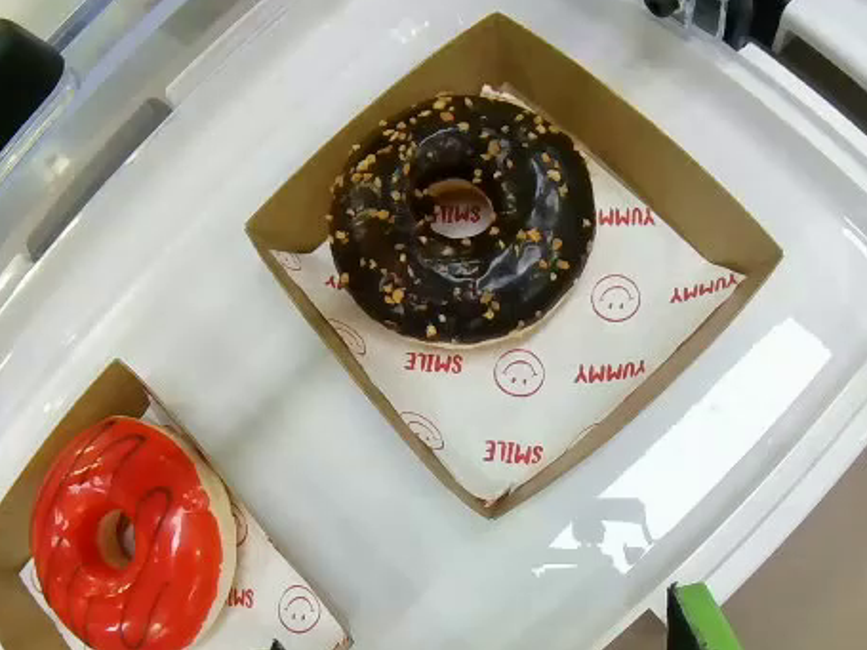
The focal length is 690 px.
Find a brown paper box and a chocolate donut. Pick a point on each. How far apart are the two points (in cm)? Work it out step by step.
Brown paper box: pixel (496, 52), depth ≈ 24.0 cm
Chocolate donut: pixel (437, 288), depth ≈ 22.2 cm
Offset in the image plane ≈ 10.0 cm
Depth offset = 24.0 − 22.2 = 1.8 cm
Straight-line distance = √(offset in the image plane² + depth offset²) = √(10.0² + 1.8²) = 10.2 cm
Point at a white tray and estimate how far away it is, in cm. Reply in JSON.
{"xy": [471, 614], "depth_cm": 23.6}
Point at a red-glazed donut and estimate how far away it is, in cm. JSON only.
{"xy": [124, 471], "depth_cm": 23.7}
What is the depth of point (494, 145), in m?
0.224
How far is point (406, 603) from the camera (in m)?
0.242
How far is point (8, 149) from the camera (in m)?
0.076
